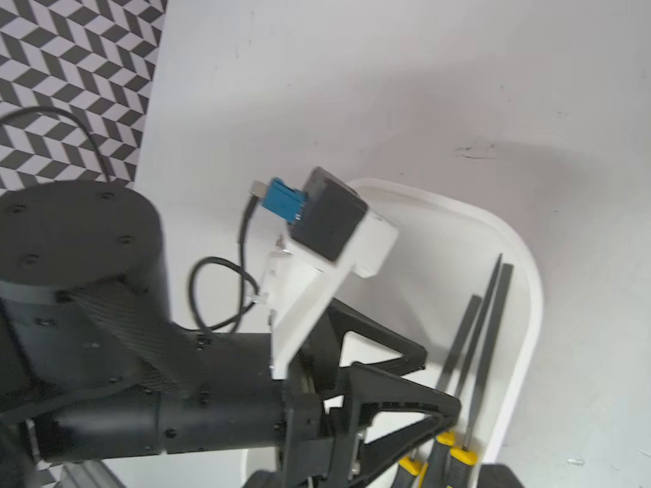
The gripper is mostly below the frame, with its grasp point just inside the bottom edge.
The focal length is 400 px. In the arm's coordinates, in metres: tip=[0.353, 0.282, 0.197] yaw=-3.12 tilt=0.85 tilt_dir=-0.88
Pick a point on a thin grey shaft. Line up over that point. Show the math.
Thin grey shaft: pixel (508, 270)
Where the gripper would land: (339, 475)
Error right in the image ≈ 0.000 m
Error up in the image ≈ 0.066 m
Image right, in the arm's axes = (cos(yaw), sin(yaw)) = (cos(-3.12), sin(-3.12)) = (-1.000, -0.022)
Image up, in the arm's axes = (-sin(yaw), cos(yaw)) = (0.022, -1.000)
Move = error right · image right + error up · image up = 0.000 · (-1.000, -0.022) + 0.066 · (0.022, -1.000) = (0.001, -0.066) m
New position = tip + move = (0.353, 0.282) + (0.001, -0.066) = (0.354, 0.216) m
Length of the move = √(0.001² + (-0.066)²) = 0.066 m
Already lined up (within 0.02 m)? 0.066 ≥ 0.02, so no
